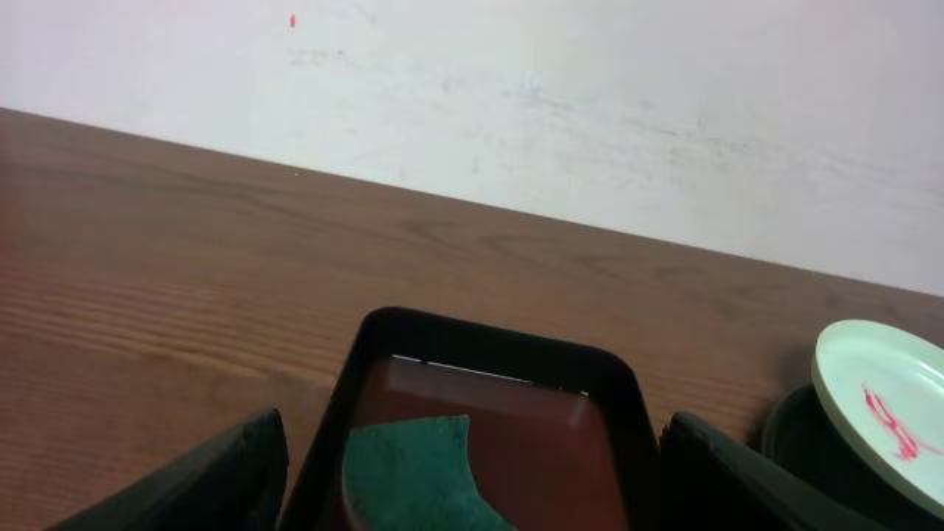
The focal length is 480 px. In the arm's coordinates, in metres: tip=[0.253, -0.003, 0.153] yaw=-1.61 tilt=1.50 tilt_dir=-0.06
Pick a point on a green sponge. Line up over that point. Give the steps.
Green sponge: pixel (407, 484)
Where the gripper would land: below the image
Offset right in the image ≈ -0.002 m
Offset up in the image ≈ 0.082 m
Image right, in the arm's axes = (cos(yaw), sin(yaw)) = (cos(-1.61), sin(-1.61)) = (-0.039, -0.999)
Image up, in the arm's axes = (-sin(yaw), cos(yaw)) = (0.999, -0.039)
Move = offset right × image right + offset up × image up = -0.002 × (-0.039, -0.999) + 0.082 × (0.999, -0.039) = (0.082, -0.001) m
Target = tip + move = (0.253, -0.003) + (0.082, -0.001) = (0.335, -0.004) m
Length of the move = √(0.082² + (-0.001)²) = 0.082 m
Already lined up (within 0.02 m)? 0.082 ≥ 0.02, so no
